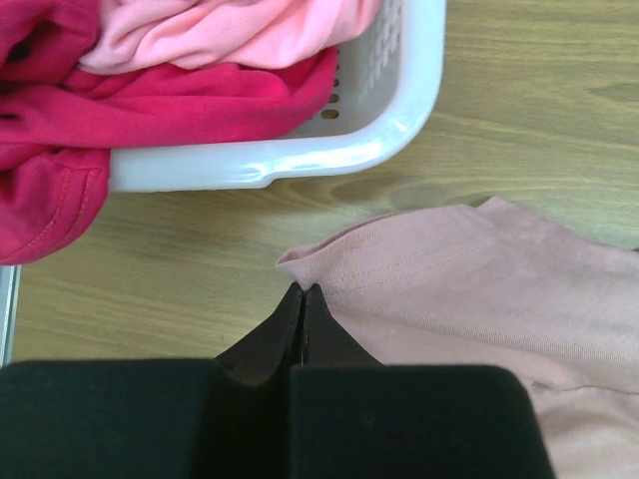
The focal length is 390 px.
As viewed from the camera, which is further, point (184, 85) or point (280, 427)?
point (184, 85)

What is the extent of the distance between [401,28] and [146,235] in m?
0.209

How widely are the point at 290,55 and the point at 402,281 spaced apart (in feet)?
0.442

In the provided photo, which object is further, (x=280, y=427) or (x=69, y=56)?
(x=69, y=56)

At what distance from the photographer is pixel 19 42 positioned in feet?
0.411

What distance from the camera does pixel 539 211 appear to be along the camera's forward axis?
0.228 meters

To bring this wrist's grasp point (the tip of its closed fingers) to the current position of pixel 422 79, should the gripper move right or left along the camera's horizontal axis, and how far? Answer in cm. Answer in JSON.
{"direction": "right", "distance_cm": 4.1}

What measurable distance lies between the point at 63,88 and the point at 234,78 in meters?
0.064

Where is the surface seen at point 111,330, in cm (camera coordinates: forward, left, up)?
(27.5, 14.9, -6.1)

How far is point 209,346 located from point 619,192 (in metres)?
0.269

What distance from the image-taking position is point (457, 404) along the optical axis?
3.1 centimetres

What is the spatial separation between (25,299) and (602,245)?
387 millimetres

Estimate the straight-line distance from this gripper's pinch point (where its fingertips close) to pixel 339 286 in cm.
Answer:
7.1

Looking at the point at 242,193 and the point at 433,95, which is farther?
the point at 242,193

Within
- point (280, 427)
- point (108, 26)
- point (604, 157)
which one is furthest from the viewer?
point (604, 157)

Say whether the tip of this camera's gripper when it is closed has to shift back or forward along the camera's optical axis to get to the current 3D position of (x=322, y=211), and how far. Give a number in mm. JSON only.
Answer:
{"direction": "forward", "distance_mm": 99}

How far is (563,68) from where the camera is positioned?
0.732ft

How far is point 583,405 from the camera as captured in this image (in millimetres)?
233

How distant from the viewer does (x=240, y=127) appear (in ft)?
0.501

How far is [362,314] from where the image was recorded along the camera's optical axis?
23.0 cm

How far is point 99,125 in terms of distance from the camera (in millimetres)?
140

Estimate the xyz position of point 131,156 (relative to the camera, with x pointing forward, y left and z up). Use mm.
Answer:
(151, 74, 34)

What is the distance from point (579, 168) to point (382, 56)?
0.453ft

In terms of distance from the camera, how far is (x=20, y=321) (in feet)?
0.940

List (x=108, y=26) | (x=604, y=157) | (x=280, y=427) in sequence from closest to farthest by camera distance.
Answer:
(x=280, y=427), (x=108, y=26), (x=604, y=157)

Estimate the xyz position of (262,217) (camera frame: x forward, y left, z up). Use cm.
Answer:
(25.5, 3.9, 1.8)

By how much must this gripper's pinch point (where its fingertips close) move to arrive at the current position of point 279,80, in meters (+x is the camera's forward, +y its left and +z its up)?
(0.010, 0.011, 0.086)
